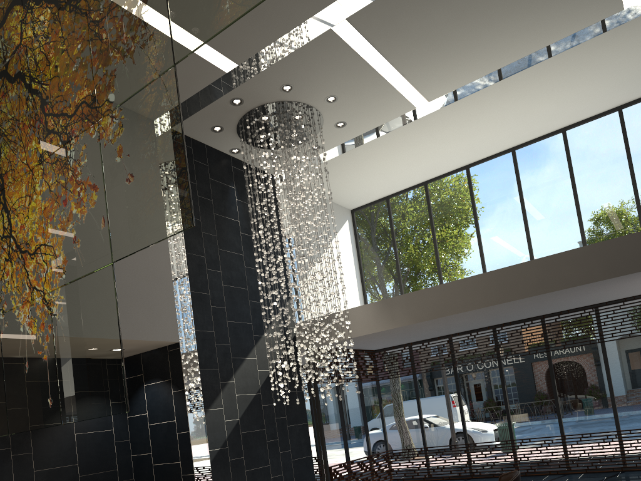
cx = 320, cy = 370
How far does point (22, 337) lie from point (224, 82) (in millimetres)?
5706

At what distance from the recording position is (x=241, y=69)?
6.69 metres

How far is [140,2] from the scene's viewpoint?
1932 mm

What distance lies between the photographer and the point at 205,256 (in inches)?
312

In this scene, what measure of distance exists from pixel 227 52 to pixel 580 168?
6.25m

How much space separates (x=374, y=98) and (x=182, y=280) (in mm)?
3762

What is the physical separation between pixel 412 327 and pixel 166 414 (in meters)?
4.14

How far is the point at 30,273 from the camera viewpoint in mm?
2377

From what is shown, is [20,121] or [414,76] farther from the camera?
[414,76]

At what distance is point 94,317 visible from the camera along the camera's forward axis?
2101 mm

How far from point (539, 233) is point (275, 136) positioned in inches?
193

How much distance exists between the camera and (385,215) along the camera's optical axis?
11.4 m

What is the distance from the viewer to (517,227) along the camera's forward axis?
9830mm

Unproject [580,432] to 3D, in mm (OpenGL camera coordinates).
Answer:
(4459, -1066, -9254)

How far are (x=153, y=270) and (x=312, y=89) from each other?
325 cm

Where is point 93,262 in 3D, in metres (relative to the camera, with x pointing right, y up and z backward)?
(-0.88, 0.42, -2.10)

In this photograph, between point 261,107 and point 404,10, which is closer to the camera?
point 404,10

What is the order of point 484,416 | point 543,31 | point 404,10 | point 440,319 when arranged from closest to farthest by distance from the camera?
point 404,10 → point 543,31 → point 440,319 → point 484,416

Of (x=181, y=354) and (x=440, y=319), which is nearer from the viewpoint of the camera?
(x=181, y=354)

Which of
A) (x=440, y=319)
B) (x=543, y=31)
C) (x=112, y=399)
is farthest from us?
(x=440, y=319)

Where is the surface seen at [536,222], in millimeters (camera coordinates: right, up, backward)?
(3862, 2634, -9637)

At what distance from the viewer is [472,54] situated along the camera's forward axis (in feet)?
23.1

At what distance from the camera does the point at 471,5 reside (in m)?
6.14
